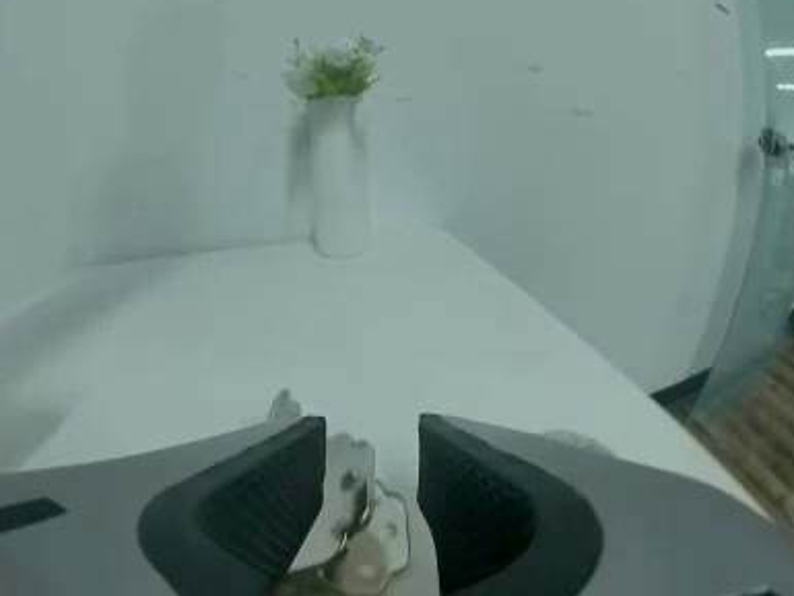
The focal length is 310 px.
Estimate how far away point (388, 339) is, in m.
0.27
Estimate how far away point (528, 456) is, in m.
0.07
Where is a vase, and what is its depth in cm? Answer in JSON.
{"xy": [341, 182], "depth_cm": 43.8}
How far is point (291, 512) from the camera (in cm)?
7.7
